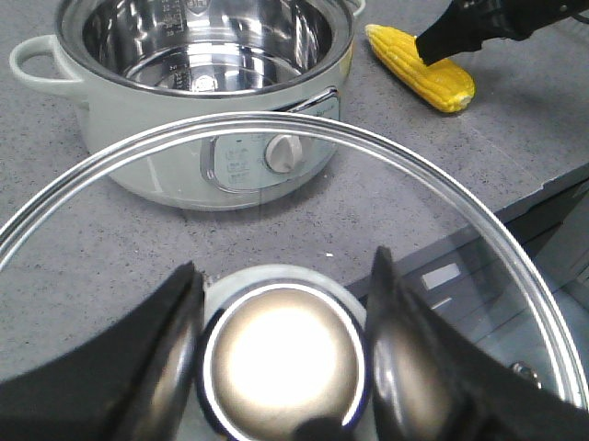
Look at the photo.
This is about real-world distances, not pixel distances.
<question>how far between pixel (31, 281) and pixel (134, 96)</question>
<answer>16.7 cm</answer>
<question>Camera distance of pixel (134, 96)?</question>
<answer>30.0 cm</answer>
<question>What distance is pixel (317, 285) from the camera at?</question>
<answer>11.5 cm</answer>
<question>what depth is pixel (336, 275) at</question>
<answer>36.9 cm</answer>
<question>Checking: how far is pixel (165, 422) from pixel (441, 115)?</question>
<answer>49.6 cm</answer>
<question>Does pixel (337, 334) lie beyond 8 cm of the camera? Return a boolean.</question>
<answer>true</answer>
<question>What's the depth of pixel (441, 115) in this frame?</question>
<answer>52.3 cm</answer>
